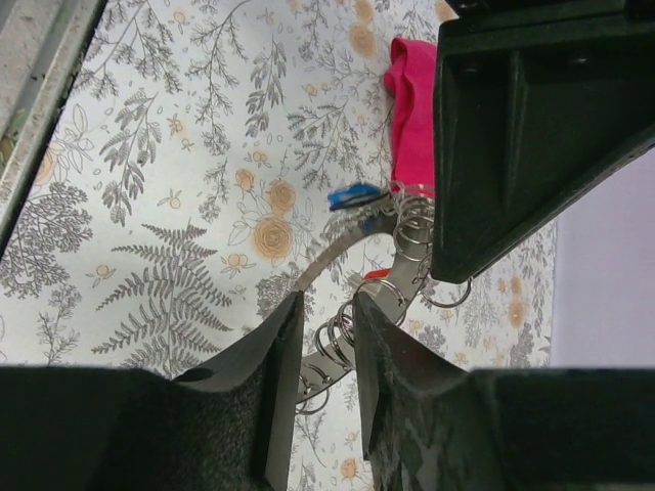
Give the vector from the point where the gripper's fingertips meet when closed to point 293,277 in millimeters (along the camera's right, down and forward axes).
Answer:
(-35, 7, 225)

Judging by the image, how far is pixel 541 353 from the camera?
0.624 meters

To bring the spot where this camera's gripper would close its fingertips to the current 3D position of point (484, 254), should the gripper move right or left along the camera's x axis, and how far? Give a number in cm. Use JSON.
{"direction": "right", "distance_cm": 5.4}

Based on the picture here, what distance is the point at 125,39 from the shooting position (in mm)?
306

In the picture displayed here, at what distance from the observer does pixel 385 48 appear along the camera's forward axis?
1.564 feet

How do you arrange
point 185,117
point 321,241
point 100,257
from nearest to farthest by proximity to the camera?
point 100,257
point 185,117
point 321,241

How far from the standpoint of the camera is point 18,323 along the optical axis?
0.831ft

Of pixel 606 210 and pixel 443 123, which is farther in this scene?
pixel 606 210

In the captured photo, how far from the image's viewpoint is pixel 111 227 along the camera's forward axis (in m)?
0.289

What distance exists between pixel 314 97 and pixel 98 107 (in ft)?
0.657

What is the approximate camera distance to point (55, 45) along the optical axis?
27.9cm

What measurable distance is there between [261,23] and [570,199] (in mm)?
356

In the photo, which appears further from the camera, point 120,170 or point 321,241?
point 321,241

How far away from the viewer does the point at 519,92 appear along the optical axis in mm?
120

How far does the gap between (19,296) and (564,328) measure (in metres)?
0.722

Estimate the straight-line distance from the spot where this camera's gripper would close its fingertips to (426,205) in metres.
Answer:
0.057

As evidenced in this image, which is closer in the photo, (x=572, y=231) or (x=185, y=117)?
(x=185, y=117)

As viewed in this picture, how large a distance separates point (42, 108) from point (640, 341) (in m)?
0.752

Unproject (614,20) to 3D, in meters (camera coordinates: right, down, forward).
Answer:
(0.070, -0.057, 0.098)

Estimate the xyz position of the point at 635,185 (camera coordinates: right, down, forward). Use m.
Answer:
(0.493, -0.105, 0.642)

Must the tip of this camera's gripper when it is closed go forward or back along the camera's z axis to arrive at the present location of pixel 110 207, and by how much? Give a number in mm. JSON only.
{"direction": "forward", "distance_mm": 141}

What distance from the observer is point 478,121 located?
132 mm

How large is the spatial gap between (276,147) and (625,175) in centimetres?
61.0

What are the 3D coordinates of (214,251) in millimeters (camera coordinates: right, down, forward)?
(-97, 1, 333)

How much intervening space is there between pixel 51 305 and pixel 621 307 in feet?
2.364

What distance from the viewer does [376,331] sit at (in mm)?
102

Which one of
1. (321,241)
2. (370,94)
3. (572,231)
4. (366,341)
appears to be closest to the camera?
(366,341)
